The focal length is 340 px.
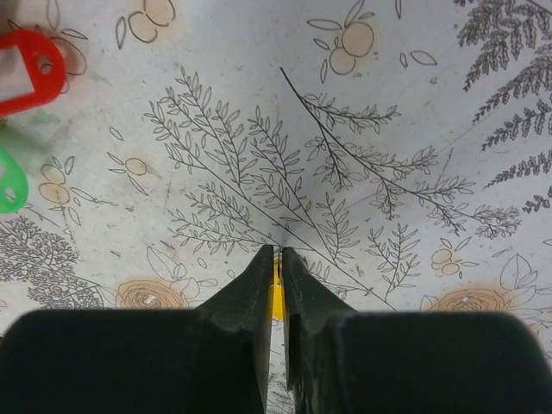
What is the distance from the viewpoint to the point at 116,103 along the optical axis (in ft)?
0.386

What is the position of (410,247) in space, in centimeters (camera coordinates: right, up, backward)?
(6.0, -1.6, -15.3)

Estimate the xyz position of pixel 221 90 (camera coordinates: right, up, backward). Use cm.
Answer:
(-1.9, 4.1, -11.4)

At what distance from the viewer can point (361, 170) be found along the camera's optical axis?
130mm

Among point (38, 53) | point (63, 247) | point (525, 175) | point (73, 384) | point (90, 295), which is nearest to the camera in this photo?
point (73, 384)

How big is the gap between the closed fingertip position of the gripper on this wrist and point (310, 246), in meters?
0.017

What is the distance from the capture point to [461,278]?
16.4cm

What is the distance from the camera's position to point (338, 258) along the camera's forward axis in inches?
6.26

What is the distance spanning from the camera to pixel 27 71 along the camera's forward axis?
107 mm

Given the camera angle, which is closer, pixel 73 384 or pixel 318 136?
pixel 73 384

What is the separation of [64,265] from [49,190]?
0.156 ft

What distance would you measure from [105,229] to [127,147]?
0.154ft

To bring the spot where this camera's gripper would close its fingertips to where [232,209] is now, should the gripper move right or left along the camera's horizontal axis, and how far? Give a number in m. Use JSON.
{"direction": "left", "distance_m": 0.019}

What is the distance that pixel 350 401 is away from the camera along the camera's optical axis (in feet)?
0.101

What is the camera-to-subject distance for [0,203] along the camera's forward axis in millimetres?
141

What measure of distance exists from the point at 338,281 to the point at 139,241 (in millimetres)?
98

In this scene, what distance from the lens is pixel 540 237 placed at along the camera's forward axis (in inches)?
5.77

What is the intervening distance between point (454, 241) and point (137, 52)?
0.146 metres

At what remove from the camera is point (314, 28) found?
10.1cm

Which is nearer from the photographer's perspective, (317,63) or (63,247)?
(317,63)

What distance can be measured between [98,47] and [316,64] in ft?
0.229

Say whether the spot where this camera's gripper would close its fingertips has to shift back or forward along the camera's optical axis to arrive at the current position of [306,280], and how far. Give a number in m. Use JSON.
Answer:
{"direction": "back", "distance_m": 0.049}

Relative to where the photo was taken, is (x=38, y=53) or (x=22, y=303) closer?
(x=38, y=53)

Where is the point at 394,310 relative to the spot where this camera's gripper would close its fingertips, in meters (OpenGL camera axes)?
(0.063, -0.035, -0.032)

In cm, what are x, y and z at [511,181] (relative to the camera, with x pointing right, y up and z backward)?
(9.0, 1.1, -13.0)

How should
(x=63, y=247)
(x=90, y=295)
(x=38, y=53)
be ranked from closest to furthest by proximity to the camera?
(x=38, y=53) → (x=63, y=247) → (x=90, y=295)

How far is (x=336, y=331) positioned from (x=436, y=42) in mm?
102
